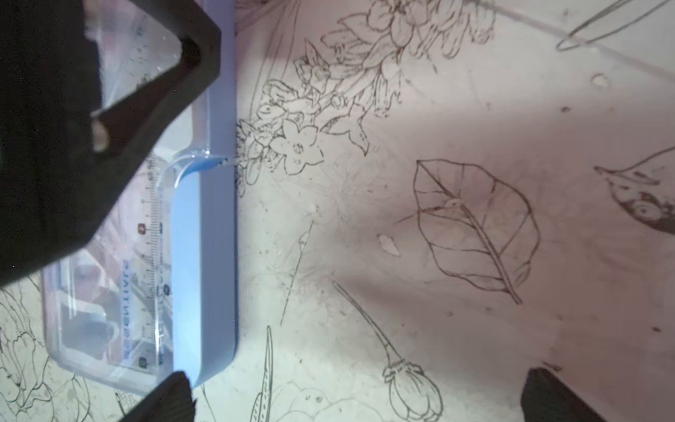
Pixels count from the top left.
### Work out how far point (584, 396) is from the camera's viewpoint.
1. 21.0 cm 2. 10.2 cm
2

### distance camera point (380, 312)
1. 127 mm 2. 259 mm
1

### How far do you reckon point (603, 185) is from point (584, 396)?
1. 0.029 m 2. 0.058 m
2

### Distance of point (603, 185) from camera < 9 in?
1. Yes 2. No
1

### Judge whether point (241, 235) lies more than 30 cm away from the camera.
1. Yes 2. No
2

